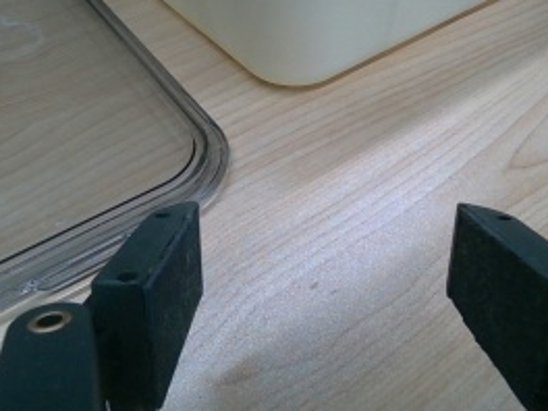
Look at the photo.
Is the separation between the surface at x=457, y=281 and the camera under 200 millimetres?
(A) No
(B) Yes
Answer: (B) Yes
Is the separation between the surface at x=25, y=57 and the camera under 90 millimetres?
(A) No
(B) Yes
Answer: (A) No
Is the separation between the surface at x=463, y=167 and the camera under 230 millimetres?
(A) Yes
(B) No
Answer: (A) Yes
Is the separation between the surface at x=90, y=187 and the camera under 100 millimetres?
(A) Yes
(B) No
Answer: (B) No
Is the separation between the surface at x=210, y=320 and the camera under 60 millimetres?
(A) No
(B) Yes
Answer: (A) No
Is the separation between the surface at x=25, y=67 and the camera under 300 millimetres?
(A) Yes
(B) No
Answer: (A) Yes
